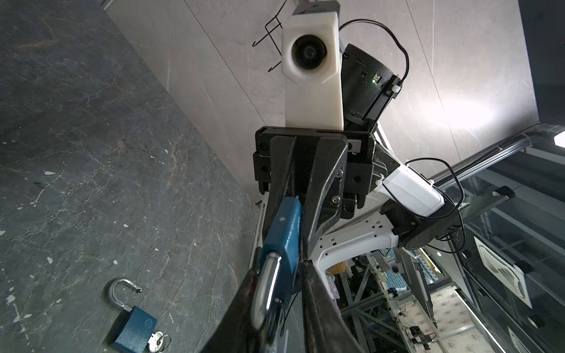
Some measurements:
Describe the move, relative to the hand, that would put the fingertips at the blue padlock @ (136, 329).
A. left: 16.9 cm, down: 17.5 cm and forward: 6.9 cm
B. right: 16.9 cm, up: 17.5 cm and forward: 6.9 cm
C. right: 16.9 cm, down: 17.5 cm and forward: 6.9 cm
D. left: 16.9 cm, up: 17.5 cm and forward: 6.9 cm
Answer:
A
